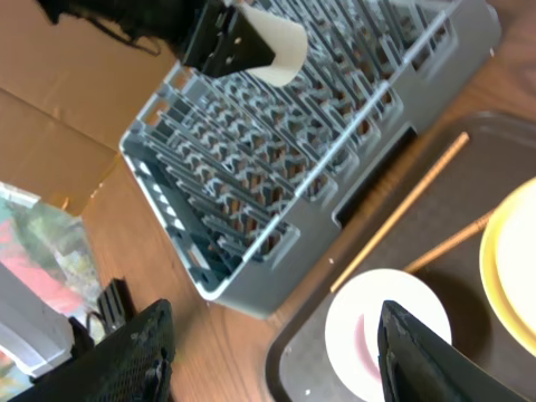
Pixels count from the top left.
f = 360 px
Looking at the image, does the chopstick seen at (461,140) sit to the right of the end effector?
yes
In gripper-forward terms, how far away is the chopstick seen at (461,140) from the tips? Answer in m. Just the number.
0.334
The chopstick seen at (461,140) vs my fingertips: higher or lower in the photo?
higher
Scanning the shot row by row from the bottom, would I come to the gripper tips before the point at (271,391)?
no
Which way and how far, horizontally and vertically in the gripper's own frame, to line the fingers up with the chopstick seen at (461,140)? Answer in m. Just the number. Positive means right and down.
[0.216, 0.039]
